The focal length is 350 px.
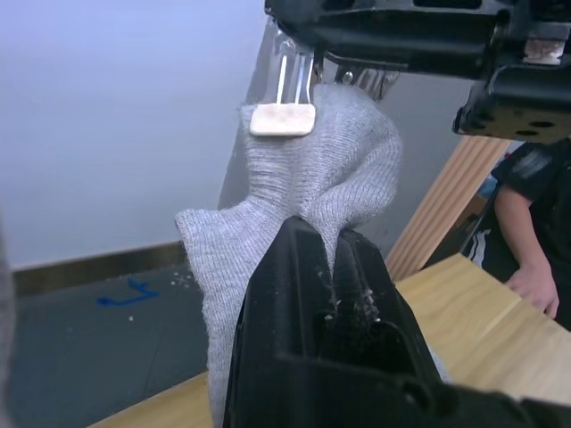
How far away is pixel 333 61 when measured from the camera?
12.4 centimetres

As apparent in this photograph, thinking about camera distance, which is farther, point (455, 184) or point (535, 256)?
point (535, 256)

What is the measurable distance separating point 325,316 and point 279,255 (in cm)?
1.9

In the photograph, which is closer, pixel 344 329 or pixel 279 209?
pixel 344 329

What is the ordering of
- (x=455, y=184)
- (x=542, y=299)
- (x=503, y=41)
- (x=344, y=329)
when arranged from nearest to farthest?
(x=344, y=329)
(x=503, y=41)
(x=455, y=184)
(x=542, y=299)

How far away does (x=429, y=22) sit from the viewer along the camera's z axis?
10.0 cm

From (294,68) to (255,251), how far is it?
0.07 metres

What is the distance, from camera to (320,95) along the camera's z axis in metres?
0.12

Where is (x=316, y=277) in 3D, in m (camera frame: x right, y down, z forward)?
(0.006, 0.012, 0.067)

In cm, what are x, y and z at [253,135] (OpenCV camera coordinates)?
(-1.1, -2.6, 11.8)

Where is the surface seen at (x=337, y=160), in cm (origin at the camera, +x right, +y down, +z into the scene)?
(1.6, -1.6, 10.9)

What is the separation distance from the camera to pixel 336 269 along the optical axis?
0.08 meters

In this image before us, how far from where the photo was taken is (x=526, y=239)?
81.6cm

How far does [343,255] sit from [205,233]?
45 millimetres

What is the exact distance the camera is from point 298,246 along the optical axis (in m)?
0.08

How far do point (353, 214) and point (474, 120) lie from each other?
0.173 feet

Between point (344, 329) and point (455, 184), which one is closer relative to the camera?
point (344, 329)

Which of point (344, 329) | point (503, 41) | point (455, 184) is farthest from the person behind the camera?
point (455, 184)

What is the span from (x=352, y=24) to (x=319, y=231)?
0.219 feet

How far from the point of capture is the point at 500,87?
0.304 feet

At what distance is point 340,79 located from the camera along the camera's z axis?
5.40 inches

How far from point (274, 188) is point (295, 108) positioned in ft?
0.09

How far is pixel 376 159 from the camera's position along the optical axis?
11.3 centimetres
